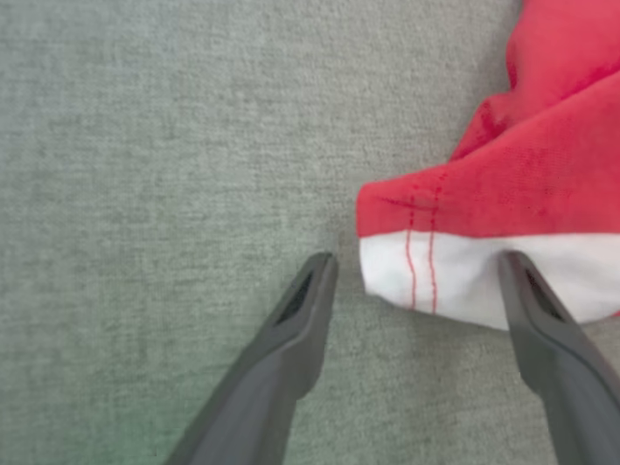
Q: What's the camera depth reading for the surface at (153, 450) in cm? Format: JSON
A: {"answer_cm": 9.0}
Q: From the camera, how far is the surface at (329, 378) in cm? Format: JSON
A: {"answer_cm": 9.8}
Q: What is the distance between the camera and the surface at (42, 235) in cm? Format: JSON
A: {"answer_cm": 10.1}
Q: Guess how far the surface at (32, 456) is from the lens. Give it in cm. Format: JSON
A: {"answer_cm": 8.9}
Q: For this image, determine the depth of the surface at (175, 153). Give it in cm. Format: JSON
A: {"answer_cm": 10.9}
